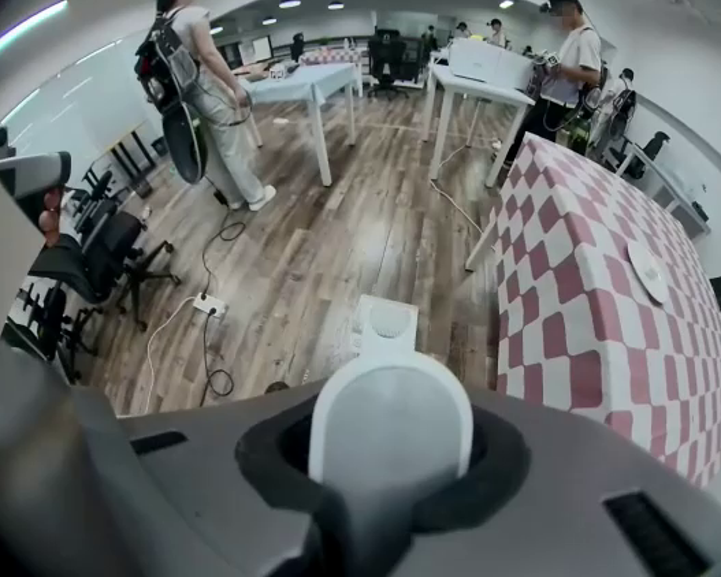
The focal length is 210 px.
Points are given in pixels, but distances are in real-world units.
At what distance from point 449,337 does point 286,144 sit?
2.362m

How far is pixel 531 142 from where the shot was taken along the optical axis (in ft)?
1.323

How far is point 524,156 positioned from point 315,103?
1.079 meters

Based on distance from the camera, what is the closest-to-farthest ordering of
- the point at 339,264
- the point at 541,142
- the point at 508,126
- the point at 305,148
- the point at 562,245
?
1. the point at 562,245
2. the point at 541,142
3. the point at 339,264
4. the point at 305,148
5. the point at 508,126

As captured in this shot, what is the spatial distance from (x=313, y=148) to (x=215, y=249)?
1.327m

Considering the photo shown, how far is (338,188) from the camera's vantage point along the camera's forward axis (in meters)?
1.450

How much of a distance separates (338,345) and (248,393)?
489 millimetres

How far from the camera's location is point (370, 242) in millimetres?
1192

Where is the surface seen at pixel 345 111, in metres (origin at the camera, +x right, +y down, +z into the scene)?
(-0.271, -2.383, 2.265)

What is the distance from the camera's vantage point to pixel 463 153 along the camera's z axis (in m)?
1.627

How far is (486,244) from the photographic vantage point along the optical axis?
833 mm

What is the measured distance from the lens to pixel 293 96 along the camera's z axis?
0.869m

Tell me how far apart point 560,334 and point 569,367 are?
2.54 inches

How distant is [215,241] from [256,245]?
14.72 inches

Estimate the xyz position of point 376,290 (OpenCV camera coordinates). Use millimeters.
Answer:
(83, 11, 1052)

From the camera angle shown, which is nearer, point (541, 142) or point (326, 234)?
point (541, 142)

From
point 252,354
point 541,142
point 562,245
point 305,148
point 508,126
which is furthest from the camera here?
point 508,126

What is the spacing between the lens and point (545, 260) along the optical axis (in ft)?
1.106

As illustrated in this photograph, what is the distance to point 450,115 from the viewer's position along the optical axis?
6.975 feet

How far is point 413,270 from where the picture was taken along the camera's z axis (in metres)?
1.087

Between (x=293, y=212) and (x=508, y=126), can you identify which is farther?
(x=508, y=126)

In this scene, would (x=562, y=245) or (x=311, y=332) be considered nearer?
(x=562, y=245)

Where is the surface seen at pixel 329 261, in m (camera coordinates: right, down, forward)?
(-0.178, -0.148, 1.154)
